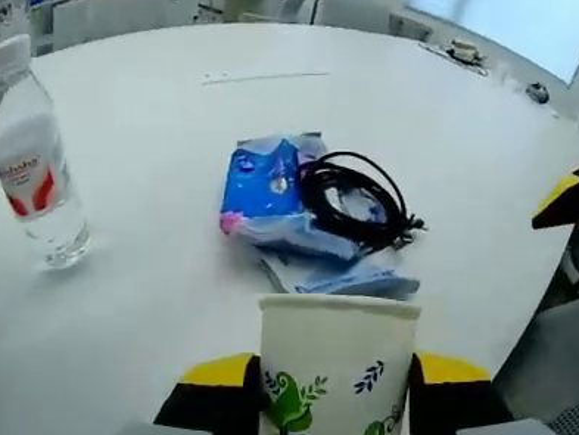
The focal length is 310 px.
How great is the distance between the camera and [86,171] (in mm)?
294

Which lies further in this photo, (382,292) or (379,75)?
(379,75)

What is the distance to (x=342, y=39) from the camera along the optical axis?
99.4 centimetres

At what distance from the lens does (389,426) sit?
0.081m

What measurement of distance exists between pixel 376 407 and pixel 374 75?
29.04 inches

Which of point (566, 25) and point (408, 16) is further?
point (408, 16)

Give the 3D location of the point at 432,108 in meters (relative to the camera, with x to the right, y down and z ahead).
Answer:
(0.295, -0.233, 0.579)

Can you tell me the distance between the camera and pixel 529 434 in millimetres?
43

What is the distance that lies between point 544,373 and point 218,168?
1.228 ft

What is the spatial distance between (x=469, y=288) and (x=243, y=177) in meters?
0.231

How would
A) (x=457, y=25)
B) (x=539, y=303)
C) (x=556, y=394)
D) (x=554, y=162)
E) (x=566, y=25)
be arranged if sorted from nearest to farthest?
(x=556, y=394) → (x=539, y=303) → (x=554, y=162) → (x=566, y=25) → (x=457, y=25)

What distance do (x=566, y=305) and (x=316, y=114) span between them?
1.359 ft

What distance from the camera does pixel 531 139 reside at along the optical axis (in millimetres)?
616

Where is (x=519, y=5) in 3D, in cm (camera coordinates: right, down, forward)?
(172.8, -172.4, 151.7)

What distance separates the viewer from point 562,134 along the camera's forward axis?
2.574ft

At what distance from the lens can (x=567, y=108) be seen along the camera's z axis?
1.510 metres

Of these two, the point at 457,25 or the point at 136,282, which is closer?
the point at 136,282

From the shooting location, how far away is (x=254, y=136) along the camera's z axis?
14.94 inches

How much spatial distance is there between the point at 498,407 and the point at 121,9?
1.240 m

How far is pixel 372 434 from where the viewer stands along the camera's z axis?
0.253 ft

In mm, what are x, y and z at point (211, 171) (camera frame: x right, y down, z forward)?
(-83, -47, 318)

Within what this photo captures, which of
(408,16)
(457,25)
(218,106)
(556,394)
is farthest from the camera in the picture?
(408,16)

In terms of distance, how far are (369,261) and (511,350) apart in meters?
0.152
